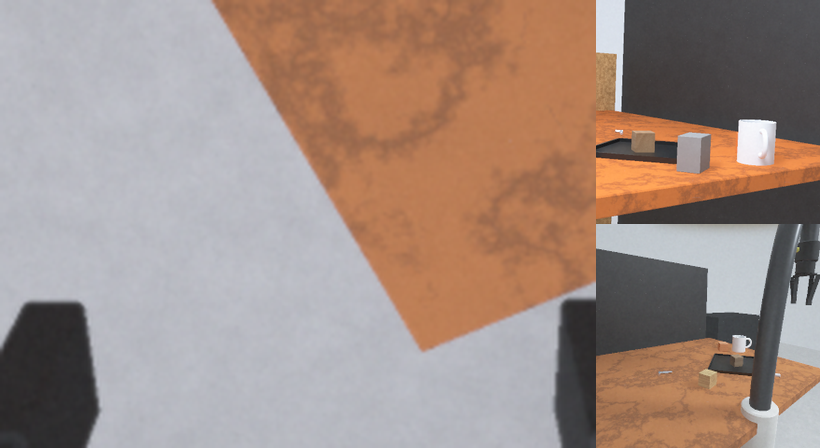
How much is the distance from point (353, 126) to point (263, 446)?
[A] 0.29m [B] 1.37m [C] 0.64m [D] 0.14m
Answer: B
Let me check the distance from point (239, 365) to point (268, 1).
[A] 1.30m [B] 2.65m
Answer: A
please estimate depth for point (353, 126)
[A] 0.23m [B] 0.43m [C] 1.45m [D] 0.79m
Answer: B
